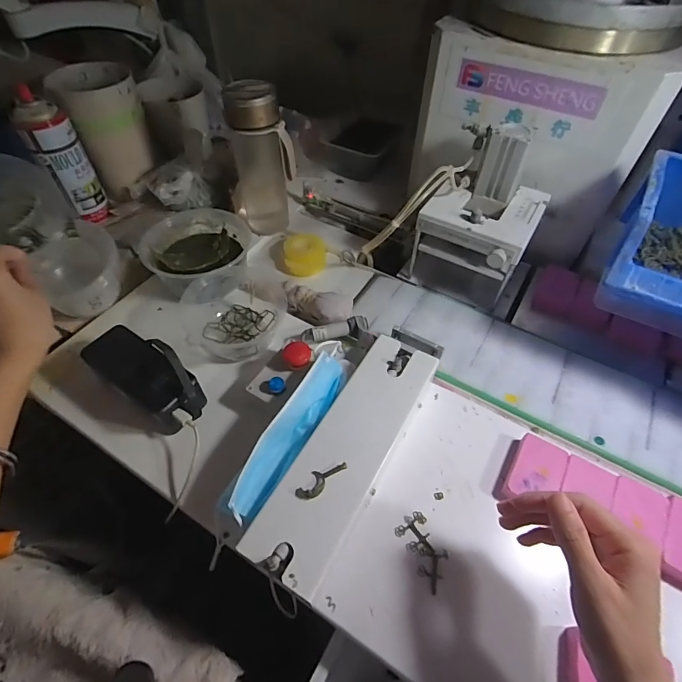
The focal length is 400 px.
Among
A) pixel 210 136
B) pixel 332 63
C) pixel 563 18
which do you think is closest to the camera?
pixel 563 18

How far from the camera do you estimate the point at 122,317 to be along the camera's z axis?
0.520 metres

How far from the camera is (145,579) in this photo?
2.377 ft

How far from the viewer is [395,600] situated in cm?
33.8

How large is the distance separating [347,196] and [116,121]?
0.365 meters

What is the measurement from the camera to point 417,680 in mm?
307

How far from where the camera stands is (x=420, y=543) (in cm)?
36.2

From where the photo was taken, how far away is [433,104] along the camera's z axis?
54.1 centimetres

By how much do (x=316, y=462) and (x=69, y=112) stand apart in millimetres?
593

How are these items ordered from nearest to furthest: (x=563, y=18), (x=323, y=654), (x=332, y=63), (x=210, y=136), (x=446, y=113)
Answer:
(x=323, y=654), (x=563, y=18), (x=446, y=113), (x=210, y=136), (x=332, y=63)

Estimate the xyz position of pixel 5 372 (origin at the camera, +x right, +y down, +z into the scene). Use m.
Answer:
(-0.261, 0.024, 0.313)

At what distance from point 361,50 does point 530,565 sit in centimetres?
94.7

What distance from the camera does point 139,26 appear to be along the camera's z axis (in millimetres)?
726

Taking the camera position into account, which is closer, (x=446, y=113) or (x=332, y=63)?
(x=446, y=113)

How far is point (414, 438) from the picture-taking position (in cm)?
42.5

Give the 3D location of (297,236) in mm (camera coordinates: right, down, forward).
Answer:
(-65, -158, 607)

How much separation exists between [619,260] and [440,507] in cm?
28.3

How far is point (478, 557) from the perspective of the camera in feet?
1.176

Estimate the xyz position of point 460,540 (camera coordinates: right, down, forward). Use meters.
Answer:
(0.108, 0.181, 0.365)

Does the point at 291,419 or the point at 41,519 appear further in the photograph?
the point at 41,519

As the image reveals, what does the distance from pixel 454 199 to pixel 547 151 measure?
0.131 metres

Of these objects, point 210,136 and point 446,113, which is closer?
point 446,113

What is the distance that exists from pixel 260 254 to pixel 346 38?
1.870 feet
